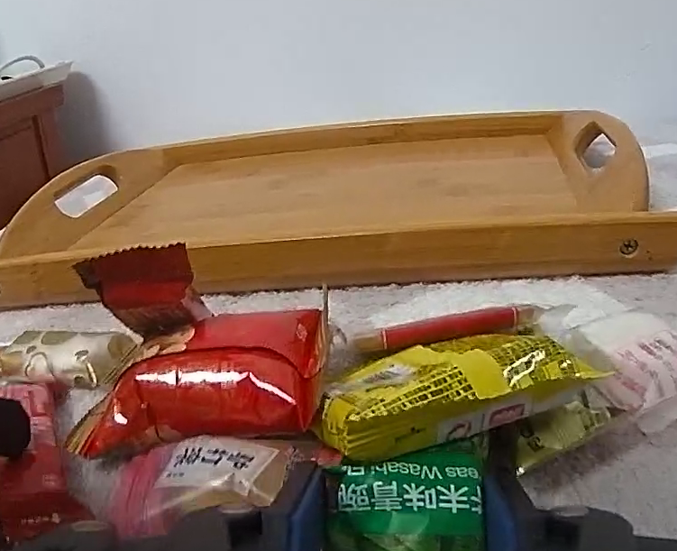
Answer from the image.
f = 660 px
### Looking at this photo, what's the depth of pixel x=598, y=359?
198 mm

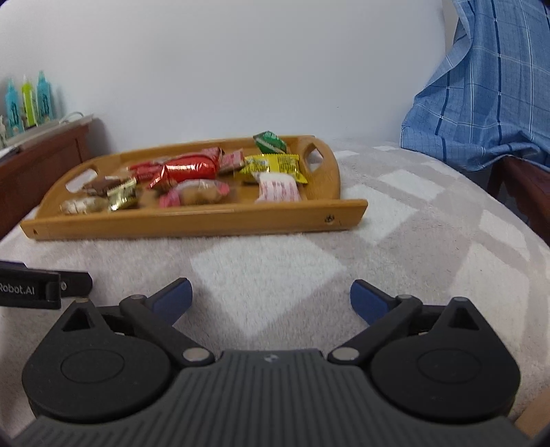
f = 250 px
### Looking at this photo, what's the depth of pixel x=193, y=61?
540 mm

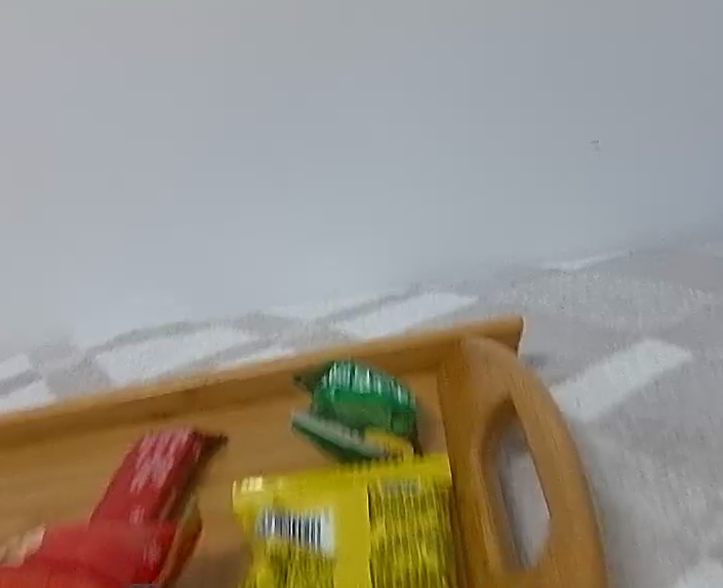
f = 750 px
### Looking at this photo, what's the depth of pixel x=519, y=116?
551 mm

